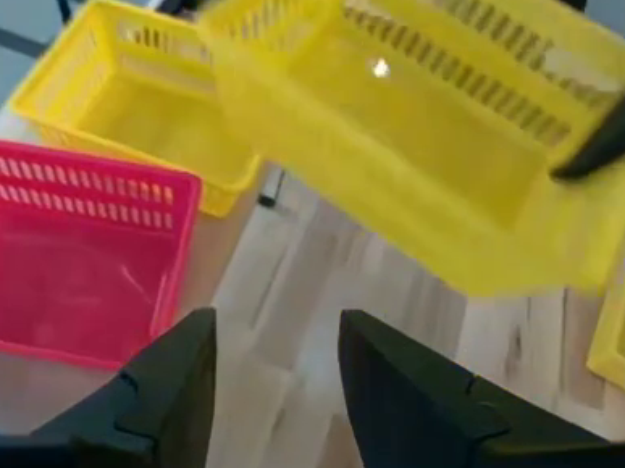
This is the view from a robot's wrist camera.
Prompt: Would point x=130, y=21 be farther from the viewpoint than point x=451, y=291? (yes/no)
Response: no

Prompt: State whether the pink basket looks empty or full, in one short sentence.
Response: The visible part of the pink basket looks empty.

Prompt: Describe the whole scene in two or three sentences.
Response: Several yellow plastic baskets and one pink basket are seen from above, around a surface with a pale wood-plank pattern. One yellow basket at the upper right is blurry and appears to be held up closer to the camera. Two dark gripper fingers reach in from the bottom edge.

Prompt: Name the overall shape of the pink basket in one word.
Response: Rectangular

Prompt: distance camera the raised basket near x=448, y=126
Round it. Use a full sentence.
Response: The camera sees the raised basket near x=448, y=126 at a depth of 28 cm.

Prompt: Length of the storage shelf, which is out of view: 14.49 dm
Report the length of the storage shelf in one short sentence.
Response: The storage shelf is 14.49 dm long.

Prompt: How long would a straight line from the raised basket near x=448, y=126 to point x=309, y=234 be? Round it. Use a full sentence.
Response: The segment joining the raised basket near x=448, y=126 and point x=309, y=234 has a length of 26 cm.

